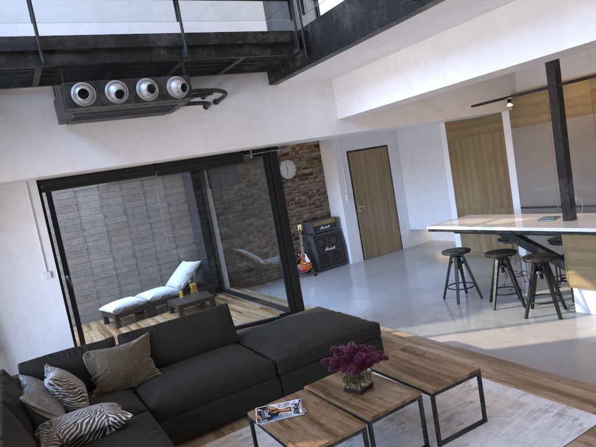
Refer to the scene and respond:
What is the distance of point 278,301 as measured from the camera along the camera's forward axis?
6.26 meters

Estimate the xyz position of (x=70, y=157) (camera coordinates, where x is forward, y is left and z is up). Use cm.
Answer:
(453, 199, 65)

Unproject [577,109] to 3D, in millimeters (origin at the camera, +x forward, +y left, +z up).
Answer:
(6586, -3561, 1561)

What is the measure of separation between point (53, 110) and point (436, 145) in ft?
22.6

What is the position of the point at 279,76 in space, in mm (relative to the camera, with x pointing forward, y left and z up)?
(5253, 187, 1577)

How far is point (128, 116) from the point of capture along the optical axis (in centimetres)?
460

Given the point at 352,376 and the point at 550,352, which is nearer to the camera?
the point at 352,376

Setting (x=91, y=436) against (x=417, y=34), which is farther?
(x=417, y=34)

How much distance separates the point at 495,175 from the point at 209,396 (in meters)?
5.92

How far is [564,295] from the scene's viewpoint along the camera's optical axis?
5.92 m

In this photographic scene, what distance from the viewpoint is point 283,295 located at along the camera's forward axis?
6266 millimetres

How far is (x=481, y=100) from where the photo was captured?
7.08m

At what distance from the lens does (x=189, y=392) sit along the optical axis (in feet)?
11.8

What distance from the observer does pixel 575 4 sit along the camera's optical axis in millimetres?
3404

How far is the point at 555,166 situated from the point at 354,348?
529 centimetres

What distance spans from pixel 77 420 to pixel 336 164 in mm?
7326

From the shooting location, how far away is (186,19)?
4263 mm

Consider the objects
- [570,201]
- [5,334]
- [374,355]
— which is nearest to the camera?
[374,355]

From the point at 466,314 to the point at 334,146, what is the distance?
186 inches

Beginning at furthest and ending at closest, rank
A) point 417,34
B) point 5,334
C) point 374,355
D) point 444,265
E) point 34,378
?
point 444,265, point 5,334, point 417,34, point 34,378, point 374,355

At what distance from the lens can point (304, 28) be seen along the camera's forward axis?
4.70 metres

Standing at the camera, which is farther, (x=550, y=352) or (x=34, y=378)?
(x=550, y=352)

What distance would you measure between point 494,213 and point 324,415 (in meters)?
6.05
